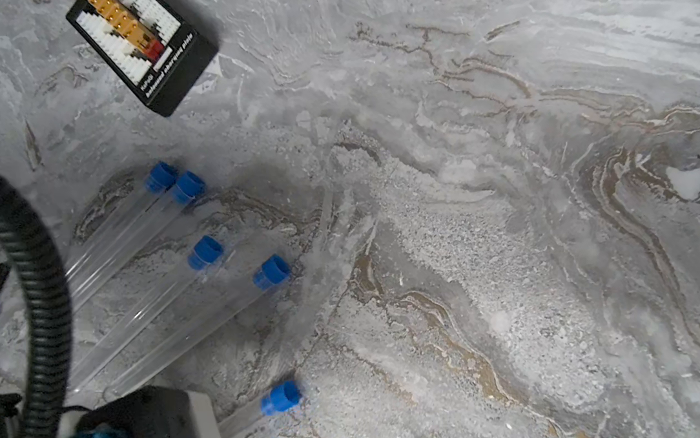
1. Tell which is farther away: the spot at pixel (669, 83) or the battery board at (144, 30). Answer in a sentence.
Between the spot at pixel (669, 83) and the battery board at (144, 30), the one lying at greater depth is the battery board at (144, 30).
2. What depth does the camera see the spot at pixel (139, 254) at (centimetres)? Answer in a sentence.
The spot at pixel (139, 254) sits 36.7 cm from the camera.
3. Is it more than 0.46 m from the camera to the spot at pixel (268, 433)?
no
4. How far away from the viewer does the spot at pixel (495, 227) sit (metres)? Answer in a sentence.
From the viewpoint of this photo, the spot at pixel (495, 227) is 0.251 m away.
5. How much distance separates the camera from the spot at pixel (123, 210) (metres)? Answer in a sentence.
From the viewpoint of this photo, the spot at pixel (123, 210) is 0.385 m away.
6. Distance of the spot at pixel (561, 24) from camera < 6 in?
no
